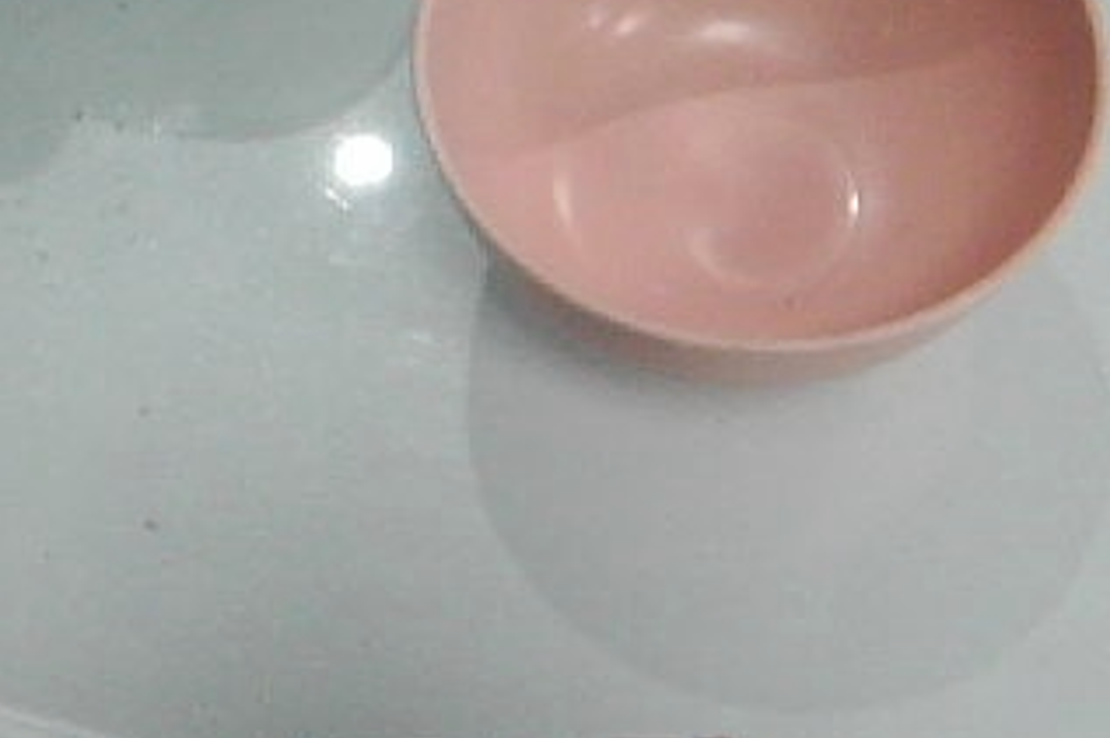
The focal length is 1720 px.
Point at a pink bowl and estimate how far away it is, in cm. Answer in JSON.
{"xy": [758, 64], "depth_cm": 38.7}
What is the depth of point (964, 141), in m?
0.358
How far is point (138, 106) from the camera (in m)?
0.404
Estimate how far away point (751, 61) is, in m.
0.388
